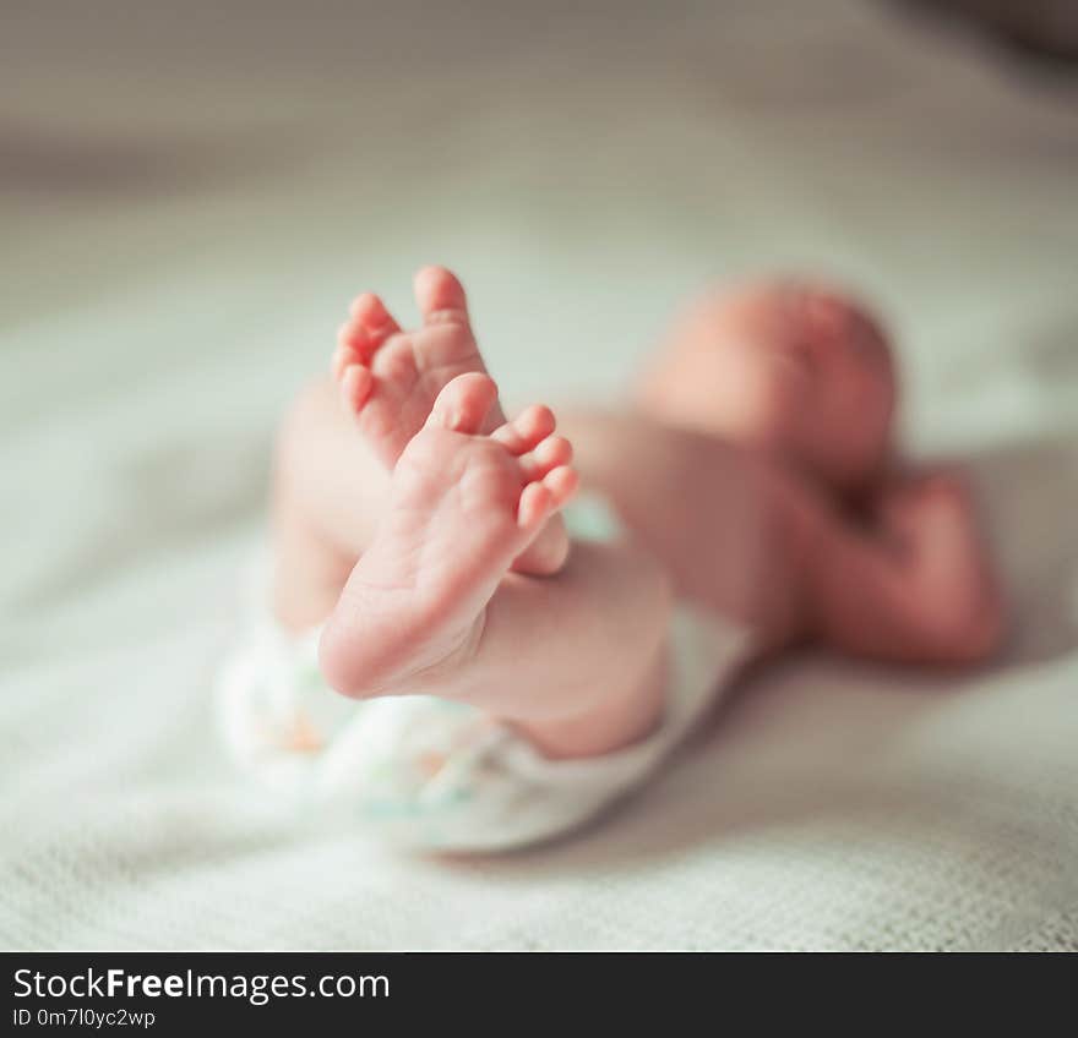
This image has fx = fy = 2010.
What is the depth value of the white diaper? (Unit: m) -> 0.585 metres
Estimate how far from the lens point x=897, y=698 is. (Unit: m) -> 0.689 metres
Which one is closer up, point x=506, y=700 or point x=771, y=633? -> point x=506, y=700
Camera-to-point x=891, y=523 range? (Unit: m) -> 0.787 metres
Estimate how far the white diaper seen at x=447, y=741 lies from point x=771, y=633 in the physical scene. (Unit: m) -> 0.178 metres
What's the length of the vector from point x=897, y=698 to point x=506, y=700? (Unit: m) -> 0.196 metres
